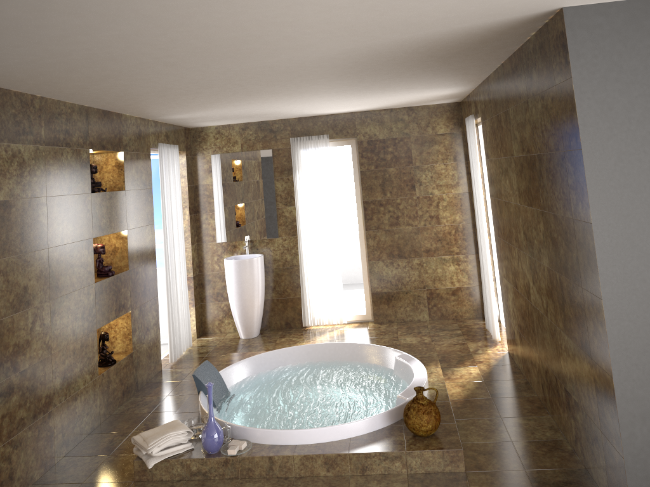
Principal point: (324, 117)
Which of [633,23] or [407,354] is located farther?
[407,354]

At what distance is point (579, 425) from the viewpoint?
3130 millimetres

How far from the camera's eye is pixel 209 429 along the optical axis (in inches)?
133

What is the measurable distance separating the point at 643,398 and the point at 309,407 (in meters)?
2.34

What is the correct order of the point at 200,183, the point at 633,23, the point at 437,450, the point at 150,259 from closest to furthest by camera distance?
1. the point at 633,23
2. the point at 437,450
3. the point at 150,259
4. the point at 200,183

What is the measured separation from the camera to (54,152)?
13.1 feet

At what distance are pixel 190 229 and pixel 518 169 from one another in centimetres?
407

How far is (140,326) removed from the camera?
16.6 ft

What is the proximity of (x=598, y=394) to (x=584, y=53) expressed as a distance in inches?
67.7

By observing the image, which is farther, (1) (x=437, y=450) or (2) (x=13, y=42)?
(1) (x=437, y=450)

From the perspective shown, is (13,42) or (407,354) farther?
(407,354)

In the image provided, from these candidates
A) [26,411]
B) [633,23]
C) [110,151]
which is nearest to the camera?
[633,23]

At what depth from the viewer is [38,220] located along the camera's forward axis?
375 cm

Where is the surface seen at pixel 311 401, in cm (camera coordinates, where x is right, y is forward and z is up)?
(-10, 416, -215)

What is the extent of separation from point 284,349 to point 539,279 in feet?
8.23

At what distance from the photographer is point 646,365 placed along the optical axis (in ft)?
8.36

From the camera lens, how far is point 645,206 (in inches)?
103

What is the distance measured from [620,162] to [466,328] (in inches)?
152

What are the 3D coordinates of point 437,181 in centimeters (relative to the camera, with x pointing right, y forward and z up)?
(133, 647, -76)

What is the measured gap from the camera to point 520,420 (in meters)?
3.74

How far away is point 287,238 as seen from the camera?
6.60 metres

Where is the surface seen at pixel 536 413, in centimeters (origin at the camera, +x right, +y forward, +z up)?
(147, 380, -206)

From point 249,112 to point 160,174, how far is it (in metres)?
1.13
